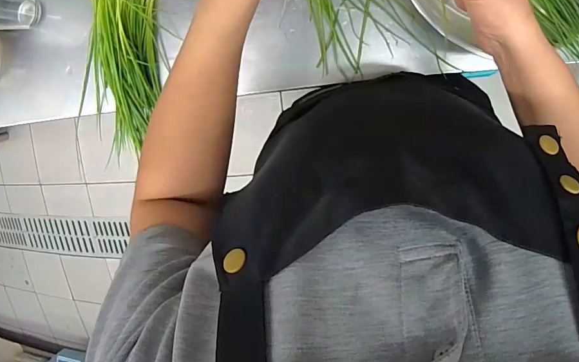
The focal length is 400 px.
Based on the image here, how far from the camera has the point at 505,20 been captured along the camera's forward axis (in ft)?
0.880

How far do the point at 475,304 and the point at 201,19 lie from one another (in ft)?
1.021

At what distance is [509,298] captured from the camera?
0.171m

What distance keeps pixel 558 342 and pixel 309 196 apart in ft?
0.518

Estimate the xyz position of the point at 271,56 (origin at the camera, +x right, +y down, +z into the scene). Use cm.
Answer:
(-2.9, -18.9, 58.5)

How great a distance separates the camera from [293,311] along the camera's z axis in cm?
19.2

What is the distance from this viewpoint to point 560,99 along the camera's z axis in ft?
0.901

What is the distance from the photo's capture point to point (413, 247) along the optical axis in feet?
0.653

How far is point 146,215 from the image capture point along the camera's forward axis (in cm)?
36.4

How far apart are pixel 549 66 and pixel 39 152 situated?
1.903 m

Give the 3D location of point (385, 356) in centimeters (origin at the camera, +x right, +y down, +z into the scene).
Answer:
(4.2, 8.3, 16.7)

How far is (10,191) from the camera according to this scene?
5.623ft

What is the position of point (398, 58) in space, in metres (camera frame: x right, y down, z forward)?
(0.161, -0.180, 0.553)

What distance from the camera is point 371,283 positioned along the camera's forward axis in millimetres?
192

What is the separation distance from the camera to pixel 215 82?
0.342 m
